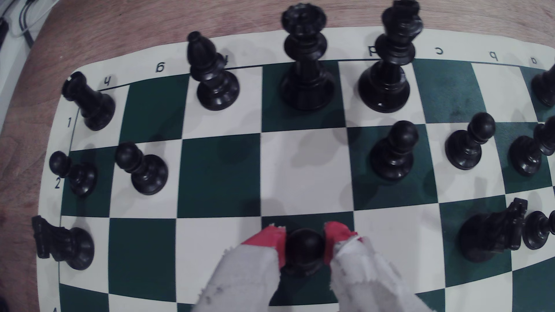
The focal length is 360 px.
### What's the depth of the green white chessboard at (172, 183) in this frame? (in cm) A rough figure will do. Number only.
15

